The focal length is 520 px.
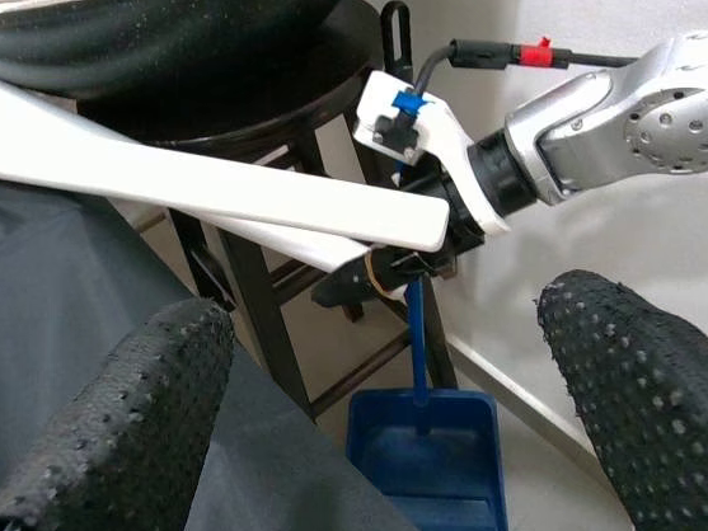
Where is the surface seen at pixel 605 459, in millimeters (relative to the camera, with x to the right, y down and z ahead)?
(40, 31, 82)

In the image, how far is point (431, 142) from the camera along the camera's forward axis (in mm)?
278

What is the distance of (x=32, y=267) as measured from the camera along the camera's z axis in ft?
0.92

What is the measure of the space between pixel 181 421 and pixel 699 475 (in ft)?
0.23

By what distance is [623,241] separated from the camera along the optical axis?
53.8 cm

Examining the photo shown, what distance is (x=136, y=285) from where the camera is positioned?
26.3 centimetres

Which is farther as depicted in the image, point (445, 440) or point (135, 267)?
point (445, 440)

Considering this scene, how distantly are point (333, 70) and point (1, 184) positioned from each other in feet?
0.83

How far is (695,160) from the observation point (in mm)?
231

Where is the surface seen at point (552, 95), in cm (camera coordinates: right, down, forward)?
(10.2, -8.7, 26.1)

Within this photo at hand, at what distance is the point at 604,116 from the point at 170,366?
0.767 ft

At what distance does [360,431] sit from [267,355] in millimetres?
330

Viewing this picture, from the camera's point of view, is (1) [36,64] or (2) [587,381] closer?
(2) [587,381]

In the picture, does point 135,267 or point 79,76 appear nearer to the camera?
point 135,267

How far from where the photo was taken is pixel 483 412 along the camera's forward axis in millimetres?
872

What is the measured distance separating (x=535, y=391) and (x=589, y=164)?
69.2cm

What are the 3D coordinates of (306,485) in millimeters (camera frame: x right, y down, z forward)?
(-17, 82, 190)

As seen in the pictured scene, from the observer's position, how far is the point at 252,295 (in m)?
0.58

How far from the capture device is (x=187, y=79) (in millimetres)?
361

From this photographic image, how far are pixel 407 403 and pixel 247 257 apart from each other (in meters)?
0.48

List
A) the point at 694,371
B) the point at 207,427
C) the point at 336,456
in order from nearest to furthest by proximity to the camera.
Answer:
the point at 694,371 < the point at 207,427 < the point at 336,456

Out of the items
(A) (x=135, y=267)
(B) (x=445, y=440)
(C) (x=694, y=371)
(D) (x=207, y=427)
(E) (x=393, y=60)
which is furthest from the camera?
(B) (x=445, y=440)

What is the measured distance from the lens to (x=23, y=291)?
0.886 feet
